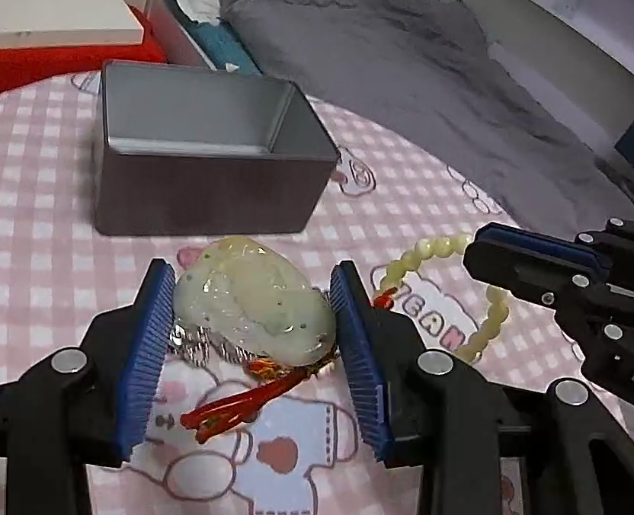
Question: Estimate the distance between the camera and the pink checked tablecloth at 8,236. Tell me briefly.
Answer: 22.7 cm from the camera.

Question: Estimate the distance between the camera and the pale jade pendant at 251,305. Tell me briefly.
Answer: 11.7 cm from the camera.

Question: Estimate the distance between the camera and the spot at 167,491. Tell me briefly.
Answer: 18.4 cm from the camera.

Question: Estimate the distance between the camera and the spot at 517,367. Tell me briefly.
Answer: 31.4 cm from the camera.

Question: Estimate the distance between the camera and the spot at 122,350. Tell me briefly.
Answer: 8.5 cm from the camera.

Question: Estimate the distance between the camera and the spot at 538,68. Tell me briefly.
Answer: 152.1 cm from the camera.

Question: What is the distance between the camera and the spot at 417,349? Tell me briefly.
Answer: About 9.2 cm from the camera.

